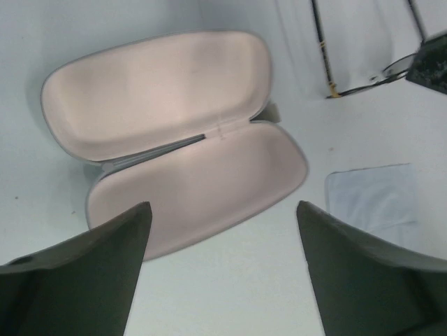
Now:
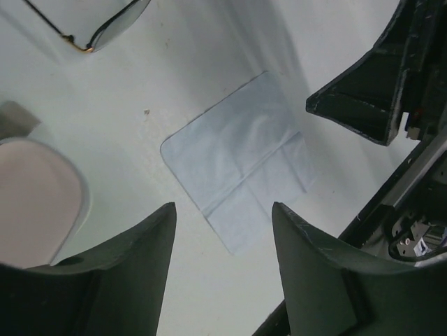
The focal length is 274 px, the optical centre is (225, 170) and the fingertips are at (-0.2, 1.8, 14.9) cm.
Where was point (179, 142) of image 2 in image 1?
[339, 179]
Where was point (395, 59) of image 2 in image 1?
out of view
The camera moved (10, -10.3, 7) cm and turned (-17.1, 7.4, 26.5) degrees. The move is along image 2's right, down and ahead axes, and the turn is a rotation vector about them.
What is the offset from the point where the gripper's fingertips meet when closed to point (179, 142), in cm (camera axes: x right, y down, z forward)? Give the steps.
Same point in image 1: (339, 179)
Lens distortion: small
With the camera's turn undone = (339, 179) rotated by (17.1, -7.4, -26.5) degrees = (279, 54)
Shift in x = 279 - 179 = 100 px
Pixels from centre = 279 - 225 = 54 px
Depth = (focal length * move right - pixels from centre * move ahead) / shift = (274 * 10 - 54 * 7) / 100 = (2740 - 378) / 100 = 2362 / 100 = 23.6 cm
Right of the camera = (x - centre x) * depth / focal length = (179 - 225) * 23.6 / 274 = -4.0 cm
Down from the camera = (y - centre y) * depth / focal length = (142 - 170) * 23.6 / 274 = -2.4 cm
Offset = (right, down, depth) - fingertips = (-4.0, -2.4, 23.6) - (-0.2, 1.8, 14.9) = (-3.8, -4.2, 8.7) cm
Is that point where the fingertips would close? no
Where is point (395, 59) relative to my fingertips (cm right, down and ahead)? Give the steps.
Same point in image 1: out of view, so can't triangulate
Depth: about 16.9 cm
Right of the camera = (x - centre x) * depth / focal length = (395 - 225) * 16.9 / 274 = 10.5 cm
Down from the camera = (y - centre y) * depth / focal length = (59 - 170) * 16.9 / 274 = -6.8 cm
Offset = (right, down, depth) - fingertips = (10.5, -6.8, 16.9) - (-0.2, 1.8, 14.9) = (10.7, -8.6, 2.0) cm
Is that point where the fingertips would close? no
